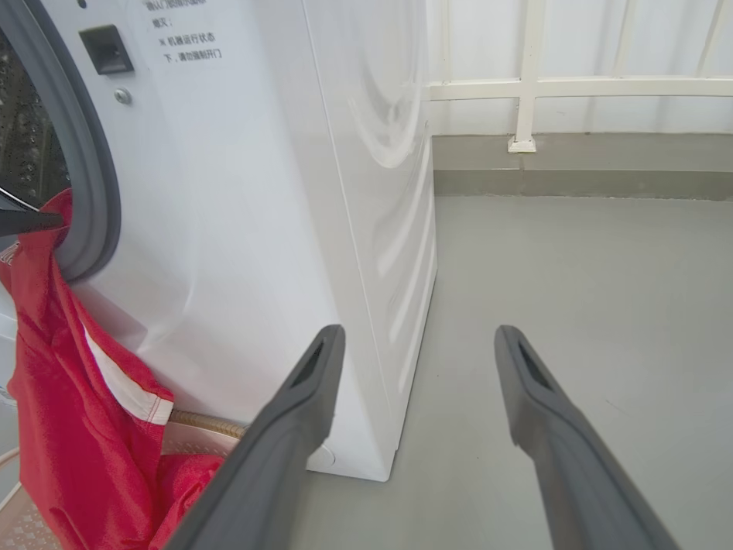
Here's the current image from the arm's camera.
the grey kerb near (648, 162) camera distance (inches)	36.7
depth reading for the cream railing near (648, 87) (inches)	36.1
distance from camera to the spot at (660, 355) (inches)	22.0
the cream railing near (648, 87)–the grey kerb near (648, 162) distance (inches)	7.3
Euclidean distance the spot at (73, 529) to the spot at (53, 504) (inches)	1.3
